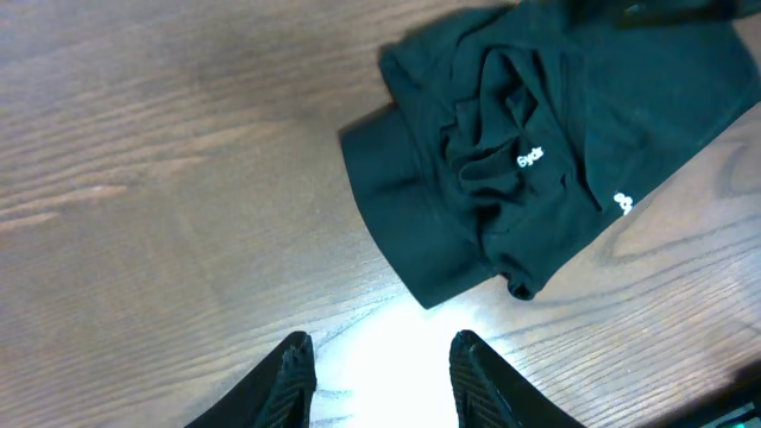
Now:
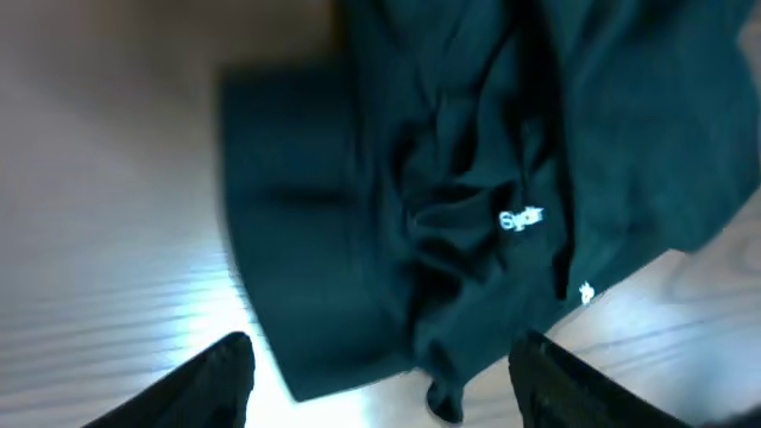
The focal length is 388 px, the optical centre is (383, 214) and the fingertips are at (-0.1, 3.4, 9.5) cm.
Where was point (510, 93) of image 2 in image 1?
[499, 86]
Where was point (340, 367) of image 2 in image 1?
[446, 281]
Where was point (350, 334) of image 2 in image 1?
[446, 260]
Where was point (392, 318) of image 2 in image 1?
[470, 243]
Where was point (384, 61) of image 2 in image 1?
[415, 100]
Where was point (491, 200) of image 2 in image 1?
[510, 152]
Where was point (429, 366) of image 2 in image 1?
[502, 264]
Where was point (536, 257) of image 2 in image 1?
[555, 181]
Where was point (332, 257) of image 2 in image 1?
[421, 216]
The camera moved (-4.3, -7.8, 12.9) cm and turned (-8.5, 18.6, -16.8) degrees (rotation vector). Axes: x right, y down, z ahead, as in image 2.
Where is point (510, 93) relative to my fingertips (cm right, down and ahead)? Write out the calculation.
Match in image 1: (499, 86)
Lens distortion: small
With the camera's turn undone = (499, 86) rotated by (8.5, -18.6, 16.8) degrees = (414, 50)
Shift in x = 414 − 510 = -96 px
Pixels from centre = 414 − 383 = 31 px
Depth = (focal length × move right − pixels from centre × move ahead) ÷ shift = (388 × (-4.3) − 31 × 12.9) ÷ (-96) = (-1668.4 − 399.9) ÷ (-96) = -2068.3 ÷ (-96) = 21.5 cm
Right of the camera = (x − centre x) × depth ÷ focal length = (510 − 383) × 21.5 ÷ 388 = 7.0 cm
Down from the camera = (y − centre y) × depth ÷ focal length = (93 − 214) × 21.5 ÷ 388 = -6.7 cm
Offset = (right, down, depth) − fingertips = (7.0, -6.7, 21.5) − (-0.1, 3.4, 9.5) = (7.1, -10.1, 12.0) cm
If I closed now, would that point be between the fingertips? no
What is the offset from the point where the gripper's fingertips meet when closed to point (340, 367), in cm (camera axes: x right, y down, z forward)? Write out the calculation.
Match in image 1: (446, 281)
Lens distortion: small
With the camera's turn undone = (446, 281) rotated by (8.5, -18.6, 16.8) degrees = (307, 220)
Shift in y = 220 − 367 = -147 px
Pixels from centre = 220 − 214 = 6 px
Depth = (focal length × move down − pixels from centre × move ahead) ÷ shift = (388 × (-7.8) − 6 × 12.9) ÷ (-147) = (-3026.4 − 77.4) ÷ (-147) = -3103.8 ÷ (-147) = 21.1 cm
Right of the camera = (x − centre x) × depth ÷ focal length = (340 − 383) × 21.1 ÷ 388 = -2.3 cm
Down from the camera = (y − centre y) × depth ÷ focal length = (367 − 214) × 21.1 ÷ 388 = 8.3 cm
Offset = (right, down, depth) − fingertips = (-2.3, 8.3, 21.1) − (-0.1, 3.4, 9.5) = (-2.2, 4.9, 11.6) cm
If I closed now, would that point be between the fingertips? no
